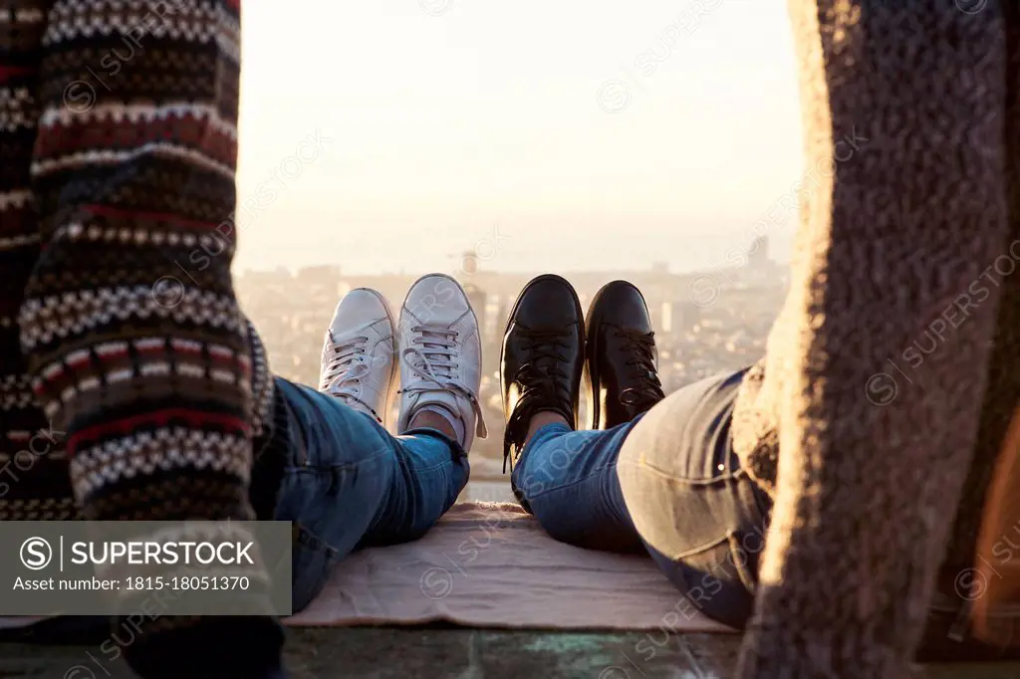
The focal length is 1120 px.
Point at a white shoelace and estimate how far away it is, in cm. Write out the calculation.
Location: (439, 367)
Opposite edges: (413, 327), (483, 437)
Apparent size = sqrt((483 - 413)**2 + (437 - 327)**2) = 130 px
Real size ~ 15.8 cm
Depth = focal length * real size / apparent size = 1120 * 15.8 / 130 = 136.1 cm
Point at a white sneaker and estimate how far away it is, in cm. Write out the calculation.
Location: (439, 356)
Opposite edges: (429, 275), (464, 451)
Apparent size = sqrt((464 - 429)**2 + (451 - 275)**2) = 179 px
Real size ~ 21.8 cm
Depth = focal length * real size / apparent size = 1120 * 21.8 / 179 = 136.4 cm
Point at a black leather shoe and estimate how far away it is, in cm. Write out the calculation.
Location: (541, 356)
Opposite edges: (504, 471), (555, 275)
Apparent size = sqrt((555 - 504)**2 + (471 - 275)**2) = 203 px
Real size ~ 24.2 cm
Depth = focal length * real size / apparent size = 1120 * 24.2 / 203 = 133.5 cm
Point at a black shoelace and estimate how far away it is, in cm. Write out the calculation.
Location: (536, 379)
Opposite edges: (503, 472), (554, 331)
Apparent size = sqrt((554 - 503)**2 + (472 - 331)**2) = 150 px
Real size ~ 17.4 cm
Depth = focal length * real size / apparent size = 1120 * 17.4 / 150 = 129.9 cm
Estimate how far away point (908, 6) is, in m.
0.667
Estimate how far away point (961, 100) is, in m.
0.668
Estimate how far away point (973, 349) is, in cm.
67.8
